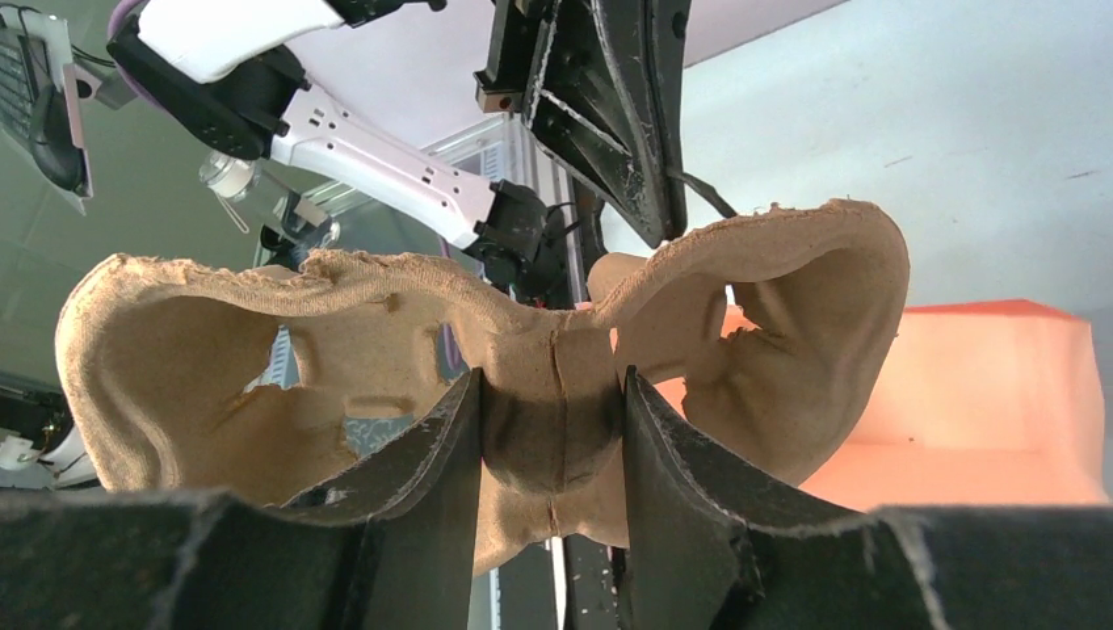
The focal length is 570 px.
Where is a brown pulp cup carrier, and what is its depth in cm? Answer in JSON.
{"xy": [486, 355], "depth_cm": 12.8}
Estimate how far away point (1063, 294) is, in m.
0.46
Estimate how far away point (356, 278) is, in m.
0.11
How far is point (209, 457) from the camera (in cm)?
14.0
